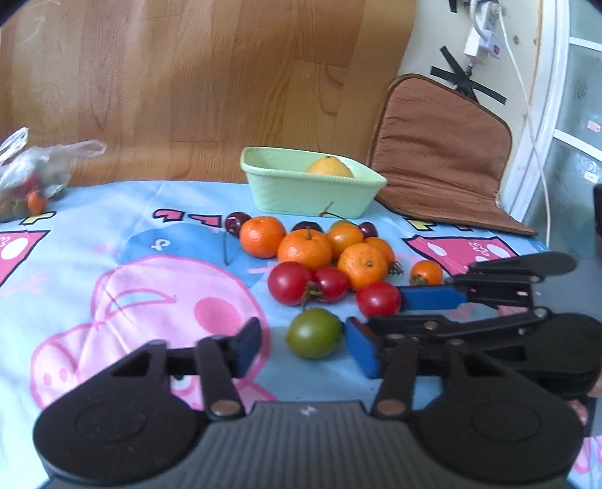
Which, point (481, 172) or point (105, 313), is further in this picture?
point (481, 172)

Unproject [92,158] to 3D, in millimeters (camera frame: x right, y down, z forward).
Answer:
(-333, -156, 318)

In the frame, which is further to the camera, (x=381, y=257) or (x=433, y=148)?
(x=433, y=148)

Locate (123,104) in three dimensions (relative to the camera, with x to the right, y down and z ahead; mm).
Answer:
(-285, -239, 315)

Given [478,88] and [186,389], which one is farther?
[478,88]

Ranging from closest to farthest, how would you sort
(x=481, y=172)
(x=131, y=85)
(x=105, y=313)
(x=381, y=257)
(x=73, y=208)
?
(x=105, y=313)
(x=381, y=257)
(x=73, y=208)
(x=131, y=85)
(x=481, y=172)

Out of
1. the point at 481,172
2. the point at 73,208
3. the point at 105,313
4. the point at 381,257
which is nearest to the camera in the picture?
the point at 105,313

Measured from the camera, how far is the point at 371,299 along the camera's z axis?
178 millimetres

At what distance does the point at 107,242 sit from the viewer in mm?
209

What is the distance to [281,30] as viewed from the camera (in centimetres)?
30.0

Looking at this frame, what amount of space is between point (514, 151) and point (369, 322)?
2.226 ft

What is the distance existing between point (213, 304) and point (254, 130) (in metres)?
0.325

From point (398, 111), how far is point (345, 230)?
1.047 feet

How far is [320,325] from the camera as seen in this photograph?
0.143 m

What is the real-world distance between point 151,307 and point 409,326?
6.23 inches

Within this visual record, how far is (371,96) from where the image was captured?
0.403 metres

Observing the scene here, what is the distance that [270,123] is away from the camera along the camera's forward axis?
0.402 metres

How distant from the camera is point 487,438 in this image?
4.3cm

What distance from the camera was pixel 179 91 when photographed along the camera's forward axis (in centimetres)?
33.0

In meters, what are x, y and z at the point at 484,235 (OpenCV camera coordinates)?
(0.270, -0.036, 0.367)

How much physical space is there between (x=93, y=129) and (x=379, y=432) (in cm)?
51.7

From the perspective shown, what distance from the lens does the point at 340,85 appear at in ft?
1.254

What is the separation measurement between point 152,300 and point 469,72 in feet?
2.031
